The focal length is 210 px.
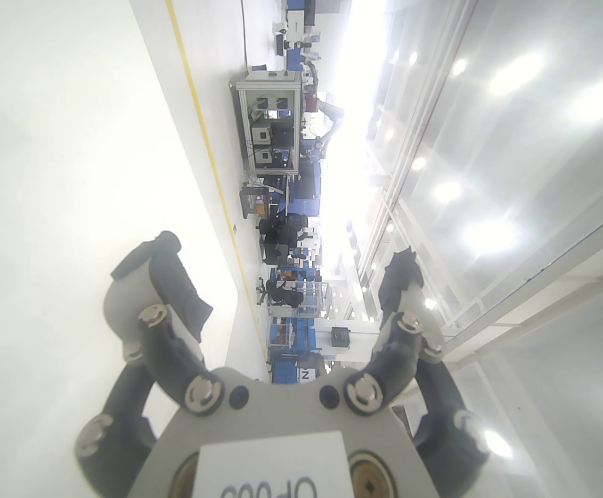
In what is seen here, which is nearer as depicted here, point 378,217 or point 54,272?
point 54,272

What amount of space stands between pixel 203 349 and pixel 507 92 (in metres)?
5.872

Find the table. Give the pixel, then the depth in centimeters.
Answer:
(70, 141), 24.3 centimeters

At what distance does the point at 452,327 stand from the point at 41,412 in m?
6.588

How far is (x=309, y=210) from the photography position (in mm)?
4409

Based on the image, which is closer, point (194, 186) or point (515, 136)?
point (194, 186)

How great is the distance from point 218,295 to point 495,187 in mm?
5365

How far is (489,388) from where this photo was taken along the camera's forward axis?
13.366ft

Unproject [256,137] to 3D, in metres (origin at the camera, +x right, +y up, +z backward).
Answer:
(-0.509, 1.687, -3.239)

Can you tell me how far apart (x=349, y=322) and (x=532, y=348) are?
3.990m

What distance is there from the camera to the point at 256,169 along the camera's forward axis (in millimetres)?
3540

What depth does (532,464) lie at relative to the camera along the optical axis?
3.218 metres

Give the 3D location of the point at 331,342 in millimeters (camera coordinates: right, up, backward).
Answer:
(1306, -2961, -6525)

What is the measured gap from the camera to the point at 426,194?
5645 mm

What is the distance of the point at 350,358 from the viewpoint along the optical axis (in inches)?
255.98

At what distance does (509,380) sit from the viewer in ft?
12.404

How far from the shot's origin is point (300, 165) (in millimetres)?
3717

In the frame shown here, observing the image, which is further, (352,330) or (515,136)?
(352,330)
